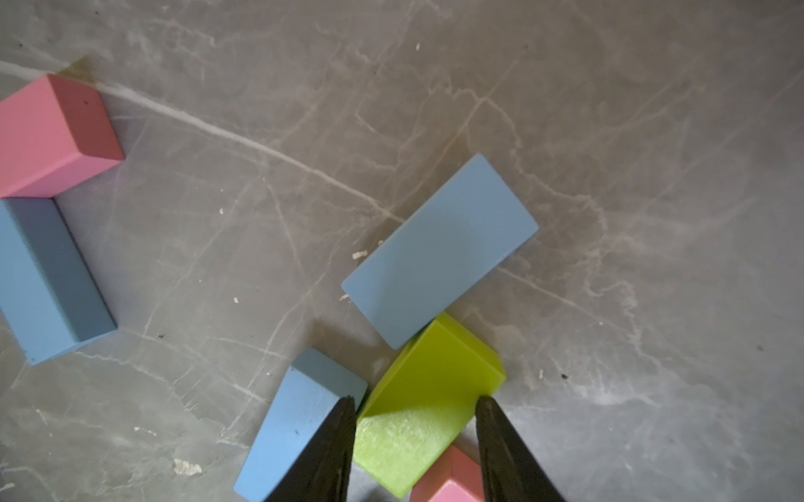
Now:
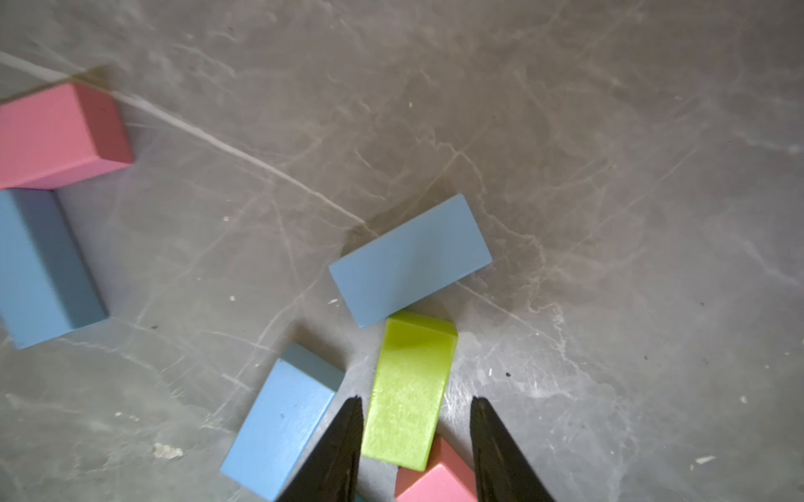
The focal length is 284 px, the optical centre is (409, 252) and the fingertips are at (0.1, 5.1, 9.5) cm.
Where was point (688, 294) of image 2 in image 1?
out of view
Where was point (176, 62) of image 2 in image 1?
[154, 40]
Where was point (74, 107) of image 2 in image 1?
[53, 103]
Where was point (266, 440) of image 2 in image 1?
[280, 458]
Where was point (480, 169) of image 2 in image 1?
[512, 116]
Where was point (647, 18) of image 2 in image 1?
out of view
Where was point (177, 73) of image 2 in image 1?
[157, 53]
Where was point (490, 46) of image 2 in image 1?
out of view
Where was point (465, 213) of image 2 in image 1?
[493, 178]
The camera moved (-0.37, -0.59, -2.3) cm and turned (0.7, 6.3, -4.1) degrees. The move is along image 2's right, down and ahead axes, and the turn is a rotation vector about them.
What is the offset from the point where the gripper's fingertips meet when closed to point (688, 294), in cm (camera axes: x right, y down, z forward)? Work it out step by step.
Match in image 1: out of view, so can't triangulate
Depth ≈ 12.7 cm
Right of the camera ≈ 12.5 cm
Down from the camera ≈ 1.7 cm
Offset = (right, down, depth) - fingertips = (12.5, 1.7, 12.7) - (0.1, 5.1, 9.5) = (12.4, -3.4, 3.2) cm
Between the fingers? no
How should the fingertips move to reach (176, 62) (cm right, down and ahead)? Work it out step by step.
Match in image 1: (154, 40)
Lens distortion: small
Without the rotation = (154, 40) rotated by (-0.7, -6.3, 4.1) degrees = (113, 1)
Disparity in x = 113 - 176 = -63 px
Pixels from centre = 113 - 409 = -296 px
Depth = (focal length * move right - pixels from centre * move ahead) / disparity = (284 * (-0.37) - (-296) * (-2.3)) / (-63) = (-105.08 - 680.8) / (-63) = -785.88 / (-63) = 12.5 cm
Right of the camera ≈ -10.4 cm
Down from the camera ≈ -7.8 cm
Offset = (right, down, depth) - fingertips = (-10.4, -7.8, 12.5) - (0.1, 5.1, 9.5) = (-10.5, -12.9, 3.0) cm
Between the fingers? no
